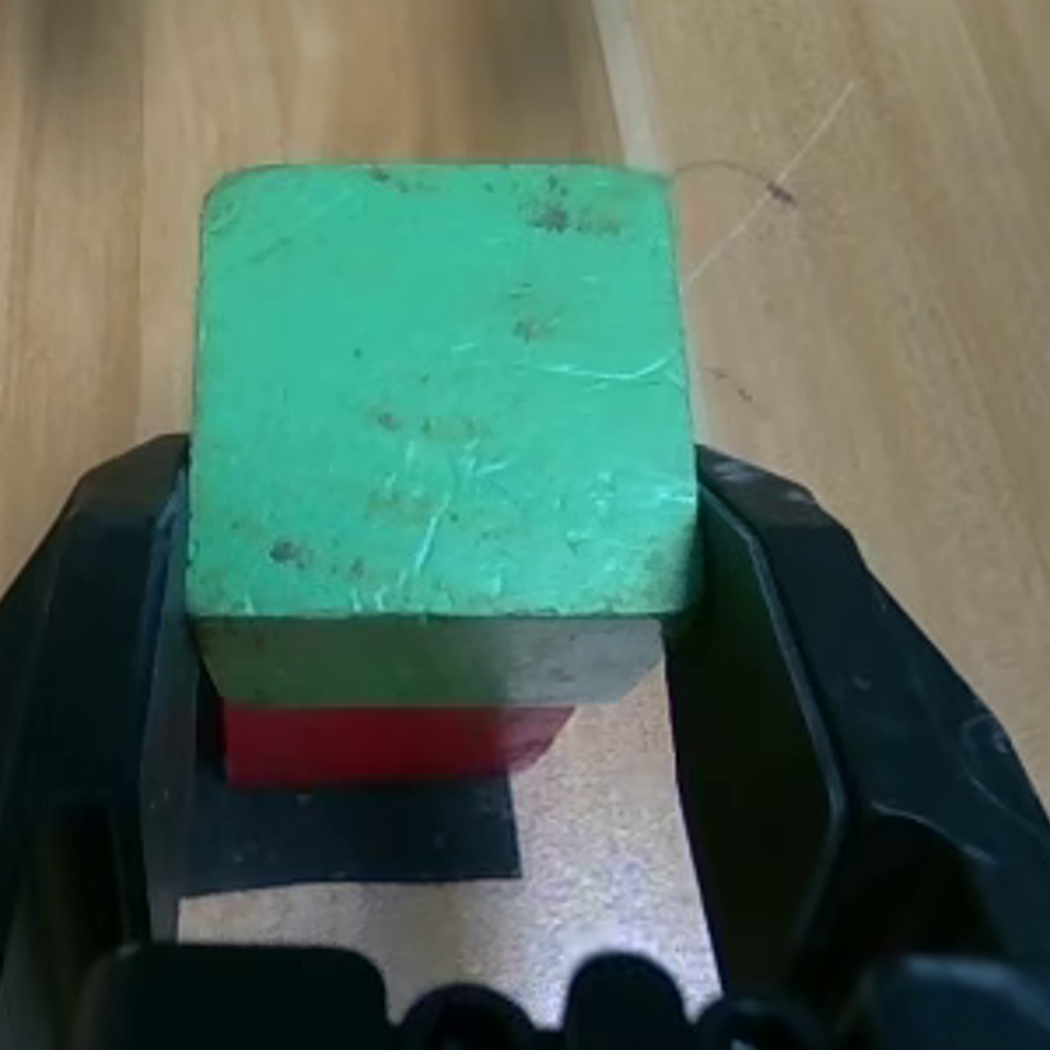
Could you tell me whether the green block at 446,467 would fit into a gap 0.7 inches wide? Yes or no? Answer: no
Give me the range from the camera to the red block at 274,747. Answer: 5.9 inches
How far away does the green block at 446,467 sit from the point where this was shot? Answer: 4.2 inches
